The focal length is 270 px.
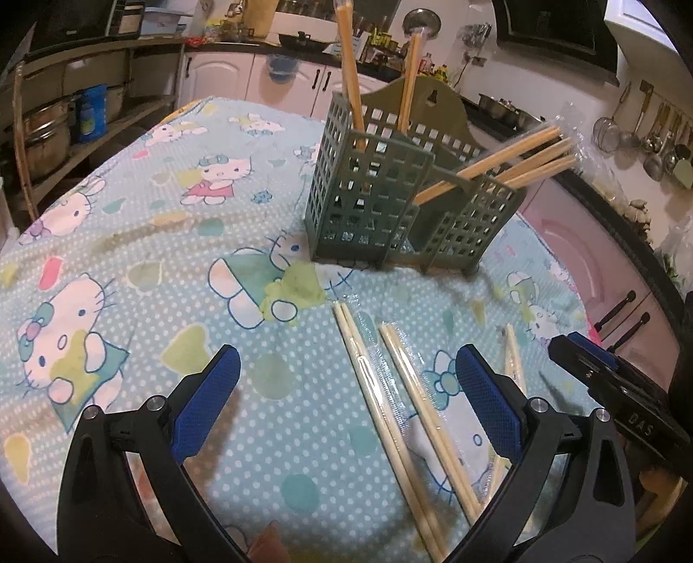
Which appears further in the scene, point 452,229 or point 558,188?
point 558,188

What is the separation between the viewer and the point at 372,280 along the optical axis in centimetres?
20.8

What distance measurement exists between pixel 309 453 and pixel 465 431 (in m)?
0.101

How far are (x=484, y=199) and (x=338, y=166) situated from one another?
128 mm

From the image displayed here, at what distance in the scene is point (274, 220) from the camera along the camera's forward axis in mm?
227

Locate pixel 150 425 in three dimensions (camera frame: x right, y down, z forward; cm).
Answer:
(-5.7, 4.3, 5.3)

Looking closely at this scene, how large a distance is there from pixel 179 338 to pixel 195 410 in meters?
0.076

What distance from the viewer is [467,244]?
237mm

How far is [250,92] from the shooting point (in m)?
1.176

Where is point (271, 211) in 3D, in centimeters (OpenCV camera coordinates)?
(-6.8, -6.0, 23.4)

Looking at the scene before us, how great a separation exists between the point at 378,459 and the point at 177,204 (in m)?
0.251

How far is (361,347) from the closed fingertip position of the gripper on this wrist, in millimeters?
36

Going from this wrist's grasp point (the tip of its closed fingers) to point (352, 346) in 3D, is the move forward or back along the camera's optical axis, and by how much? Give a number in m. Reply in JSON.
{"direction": "forward", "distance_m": 0.031}

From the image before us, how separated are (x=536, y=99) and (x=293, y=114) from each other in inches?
51.81

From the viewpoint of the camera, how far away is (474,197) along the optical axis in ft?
0.639

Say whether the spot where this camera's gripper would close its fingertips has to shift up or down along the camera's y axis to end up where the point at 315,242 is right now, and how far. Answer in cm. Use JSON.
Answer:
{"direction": "up", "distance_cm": 6.0}

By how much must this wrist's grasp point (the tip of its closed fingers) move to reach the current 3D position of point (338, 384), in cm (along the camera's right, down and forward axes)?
(-0.4, 2.7, 1.3)

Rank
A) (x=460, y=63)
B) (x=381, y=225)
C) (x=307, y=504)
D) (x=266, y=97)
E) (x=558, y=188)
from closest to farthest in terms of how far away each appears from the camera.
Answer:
(x=307, y=504) < (x=381, y=225) < (x=558, y=188) < (x=266, y=97) < (x=460, y=63)

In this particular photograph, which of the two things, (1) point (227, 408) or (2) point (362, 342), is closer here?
(1) point (227, 408)

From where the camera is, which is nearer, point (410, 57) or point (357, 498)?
point (357, 498)

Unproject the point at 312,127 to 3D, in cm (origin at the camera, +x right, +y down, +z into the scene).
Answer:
(-6.6, -29.3, 46.5)

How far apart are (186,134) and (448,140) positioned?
36.3cm

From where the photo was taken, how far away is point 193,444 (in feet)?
0.204

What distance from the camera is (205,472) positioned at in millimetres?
87

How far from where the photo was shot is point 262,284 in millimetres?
174

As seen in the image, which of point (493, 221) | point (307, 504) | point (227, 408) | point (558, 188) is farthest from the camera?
point (558, 188)

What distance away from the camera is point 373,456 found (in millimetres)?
118
